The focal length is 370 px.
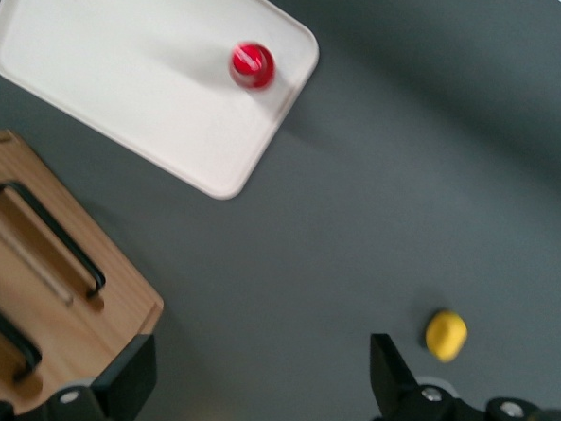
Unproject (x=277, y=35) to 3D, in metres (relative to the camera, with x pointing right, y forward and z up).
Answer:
(-0.004, 0.494, 0.237)

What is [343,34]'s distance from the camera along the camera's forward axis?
0.498 meters

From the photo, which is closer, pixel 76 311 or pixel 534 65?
pixel 76 311

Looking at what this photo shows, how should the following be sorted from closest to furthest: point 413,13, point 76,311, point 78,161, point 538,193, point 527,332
point 76,311 → point 413,13 → point 78,161 → point 538,193 → point 527,332

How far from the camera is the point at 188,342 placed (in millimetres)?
622

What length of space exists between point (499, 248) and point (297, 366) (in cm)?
39.8

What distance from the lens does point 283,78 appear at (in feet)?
1.674

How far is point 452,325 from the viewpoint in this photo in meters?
0.589

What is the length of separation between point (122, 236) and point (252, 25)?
14.31 inches

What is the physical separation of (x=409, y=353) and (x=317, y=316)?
0.610 feet

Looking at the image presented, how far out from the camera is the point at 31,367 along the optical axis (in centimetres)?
33.4

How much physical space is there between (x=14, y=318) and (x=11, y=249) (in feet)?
0.266

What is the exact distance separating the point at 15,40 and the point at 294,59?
37.2 centimetres

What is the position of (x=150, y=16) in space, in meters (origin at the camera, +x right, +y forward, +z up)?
(-0.171, 0.482, 0.256)

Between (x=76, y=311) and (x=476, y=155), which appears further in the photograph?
(x=476, y=155)

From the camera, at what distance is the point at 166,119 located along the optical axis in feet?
1.704

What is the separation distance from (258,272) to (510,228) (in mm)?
415

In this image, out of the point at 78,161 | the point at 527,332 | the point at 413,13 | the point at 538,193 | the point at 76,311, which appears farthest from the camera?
the point at 527,332

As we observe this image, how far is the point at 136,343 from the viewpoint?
0.419 ft

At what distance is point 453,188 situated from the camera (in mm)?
564

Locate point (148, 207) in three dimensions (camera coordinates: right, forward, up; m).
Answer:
(-0.202, 0.555, 0.004)

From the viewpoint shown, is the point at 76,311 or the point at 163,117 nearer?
the point at 76,311

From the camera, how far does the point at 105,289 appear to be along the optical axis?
48.5cm
